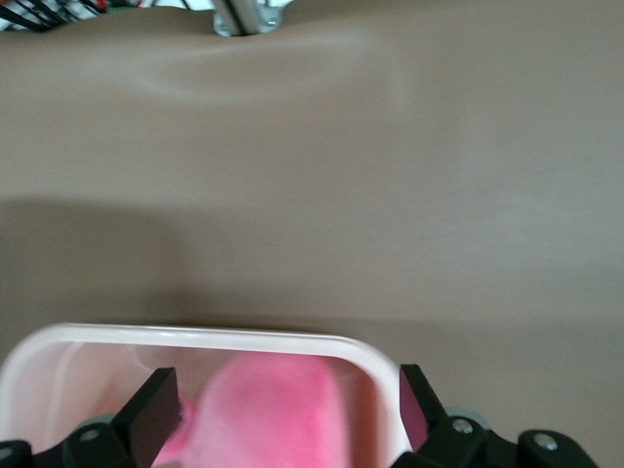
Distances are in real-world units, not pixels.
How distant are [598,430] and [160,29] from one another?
670mm

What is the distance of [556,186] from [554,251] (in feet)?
0.229

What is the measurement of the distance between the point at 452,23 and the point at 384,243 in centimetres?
26.3

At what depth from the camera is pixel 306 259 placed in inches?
16.87

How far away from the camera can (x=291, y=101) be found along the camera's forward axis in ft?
1.449

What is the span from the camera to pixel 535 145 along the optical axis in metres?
0.410

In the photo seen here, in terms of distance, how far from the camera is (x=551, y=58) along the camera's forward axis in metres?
0.414

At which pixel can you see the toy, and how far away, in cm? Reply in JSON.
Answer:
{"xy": [277, 410], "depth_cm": 30.2}

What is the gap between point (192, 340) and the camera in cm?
28.8

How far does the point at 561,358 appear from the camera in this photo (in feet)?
1.296

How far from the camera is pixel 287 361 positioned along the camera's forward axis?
31.2 cm

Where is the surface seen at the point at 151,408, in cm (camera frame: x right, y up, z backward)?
(-5.4, -5.8, -12.5)

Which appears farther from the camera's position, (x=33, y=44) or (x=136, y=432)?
(x=33, y=44)

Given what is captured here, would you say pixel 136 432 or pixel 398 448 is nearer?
pixel 136 432

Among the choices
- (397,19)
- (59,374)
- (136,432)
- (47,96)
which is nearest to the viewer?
(136,432)

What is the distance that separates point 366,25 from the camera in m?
0.437

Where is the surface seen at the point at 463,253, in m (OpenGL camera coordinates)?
(0.163, -0.019, -0.412)

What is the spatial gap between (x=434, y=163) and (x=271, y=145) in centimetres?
18.7
